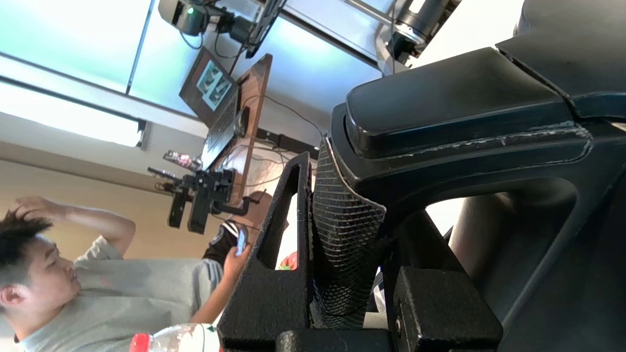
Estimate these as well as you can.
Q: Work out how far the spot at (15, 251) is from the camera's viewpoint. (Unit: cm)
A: 84.6 cm
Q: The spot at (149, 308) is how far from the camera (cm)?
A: 99.0 cm
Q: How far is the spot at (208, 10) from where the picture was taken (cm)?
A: 94.8 cm
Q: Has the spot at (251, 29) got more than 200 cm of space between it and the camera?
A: no
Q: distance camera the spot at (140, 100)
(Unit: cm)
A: 154.7 cm
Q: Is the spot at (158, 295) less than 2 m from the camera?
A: yes
